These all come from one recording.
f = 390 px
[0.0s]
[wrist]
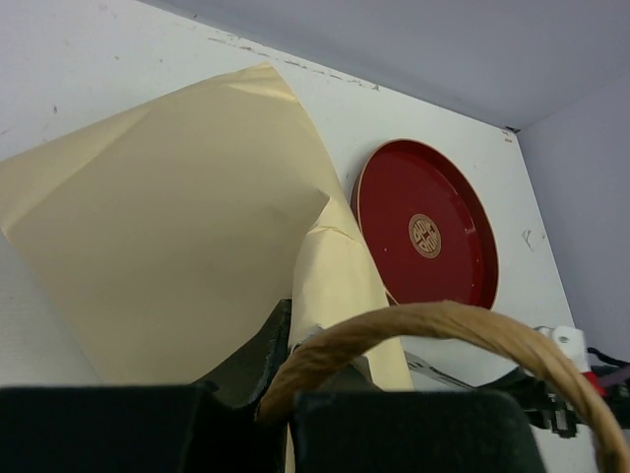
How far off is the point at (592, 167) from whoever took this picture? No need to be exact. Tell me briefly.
Roughly 803 mm.
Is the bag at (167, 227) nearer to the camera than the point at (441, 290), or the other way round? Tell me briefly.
That would be the bag at (167, 227).
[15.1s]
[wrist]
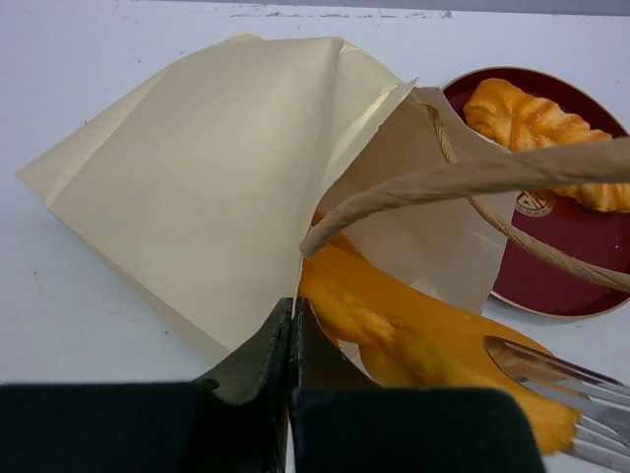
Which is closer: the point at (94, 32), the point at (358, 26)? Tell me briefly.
The point at (94, 32) is in front.
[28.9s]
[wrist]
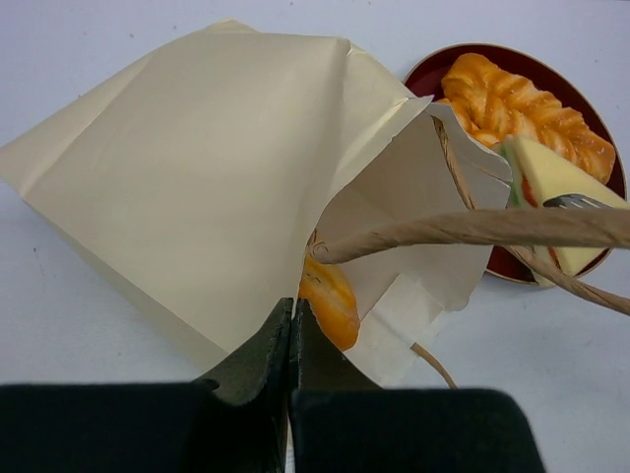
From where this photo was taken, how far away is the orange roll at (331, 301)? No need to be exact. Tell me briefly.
Maybe 292 mm.
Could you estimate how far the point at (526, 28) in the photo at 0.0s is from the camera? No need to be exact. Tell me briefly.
Roughly 593 mm.
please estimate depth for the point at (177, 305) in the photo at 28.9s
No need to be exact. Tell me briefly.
About 223 mm.
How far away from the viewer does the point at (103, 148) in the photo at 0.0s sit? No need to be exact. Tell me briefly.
Looks like 283 mm.
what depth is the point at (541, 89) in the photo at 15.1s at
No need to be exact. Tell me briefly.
About 473 mm from the camera.
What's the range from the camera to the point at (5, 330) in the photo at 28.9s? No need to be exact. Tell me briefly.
I'd say 299 mm.
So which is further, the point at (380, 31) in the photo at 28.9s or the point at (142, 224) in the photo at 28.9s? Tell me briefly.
The point at (380, 31) in the photo at 28.9s, by depth.
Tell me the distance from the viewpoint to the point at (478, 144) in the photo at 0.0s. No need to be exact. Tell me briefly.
I'd estimate 773 mm.
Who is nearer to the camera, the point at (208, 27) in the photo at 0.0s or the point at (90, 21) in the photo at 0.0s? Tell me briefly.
It looks like the point at (90, 21) in the photo at 0.0s is nearer.
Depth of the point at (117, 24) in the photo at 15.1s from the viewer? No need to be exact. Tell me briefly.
Maybe 414 mm.
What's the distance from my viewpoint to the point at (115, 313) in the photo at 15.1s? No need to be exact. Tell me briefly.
330 mm or so.
